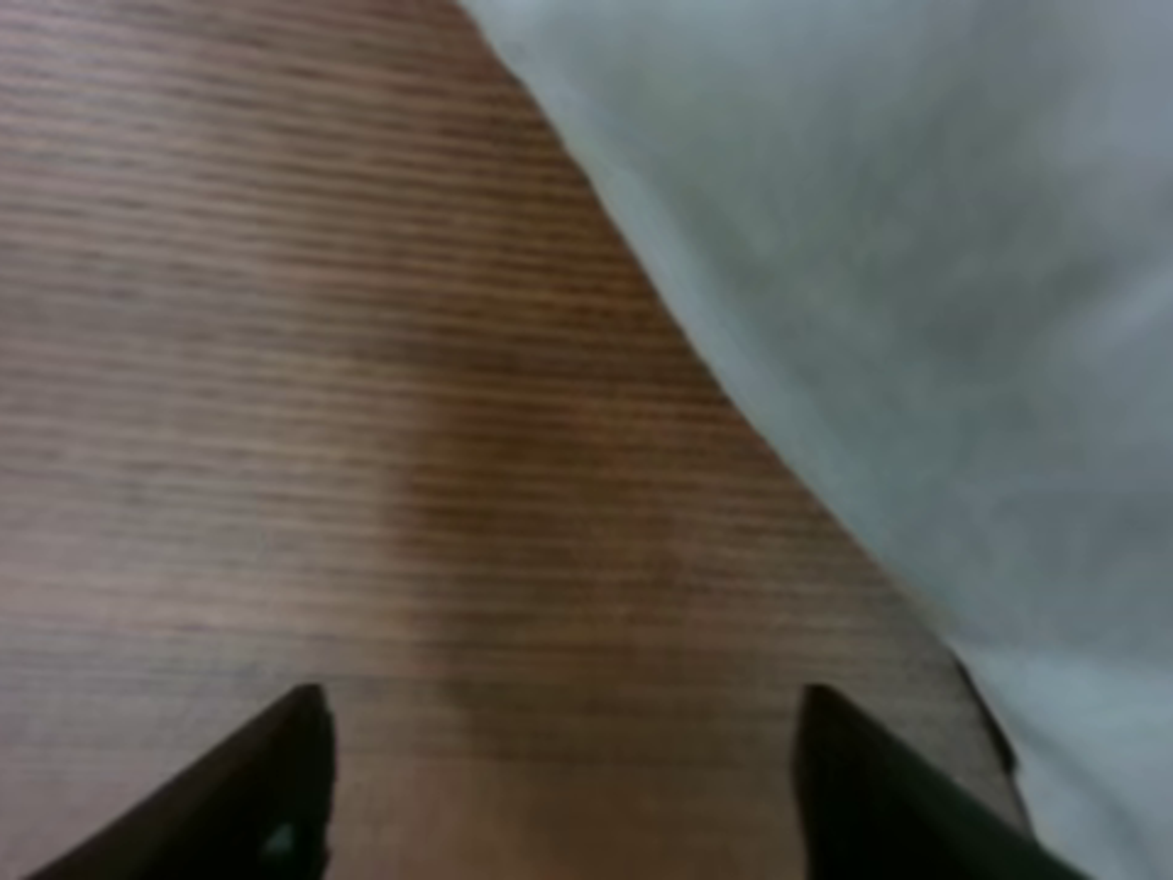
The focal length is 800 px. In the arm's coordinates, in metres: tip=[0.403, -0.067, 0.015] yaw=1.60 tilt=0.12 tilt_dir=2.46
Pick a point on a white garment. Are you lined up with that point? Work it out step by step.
White garment: at (978, 209)
Where the gripper would land: (550, 601)
Offset right in the image ≈ 0.057 m
Offset up in the image ≈ 0.057 m
Image right, in the arm's axes = (cos(yaw), sin(yaw)) = (cos(1.60), sin(1.60)) = (-0.029, 1.000)
Image up, in the arm's axes = (-sin(yaw), cos(yaw)) = (-1.000, -0.029)
Move = offset right * image right + offset up * image up = 0.057 * (-0.029, 1.000) + 0.057 * (-1.000, -0.029) = (-0.059, 0.055) m
New position = tip + move = (0.403, -0.067) + (-0.059, 0.055) = (0.344, -0.012) m
Length of the move = sqrt((-0.059)^2 + 0.055^2) = 0.081 m
Lined up (within 0.02 m)? 0.081 >= 0.02, so no
